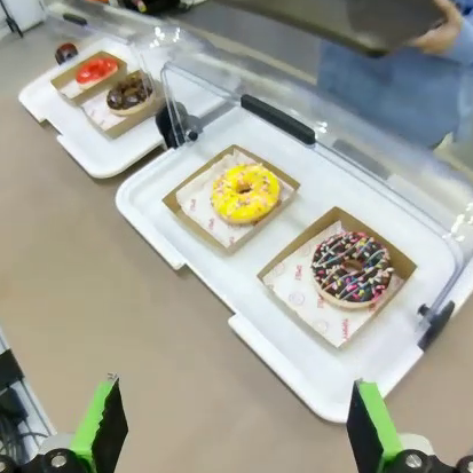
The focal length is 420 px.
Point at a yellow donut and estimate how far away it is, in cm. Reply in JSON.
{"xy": [244, 196], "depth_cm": 53.0}
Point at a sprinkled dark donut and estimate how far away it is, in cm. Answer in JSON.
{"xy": [352, 267], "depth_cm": 46.0}
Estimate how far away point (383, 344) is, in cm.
43.2
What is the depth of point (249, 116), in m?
0.645
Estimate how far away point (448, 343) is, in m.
0.428
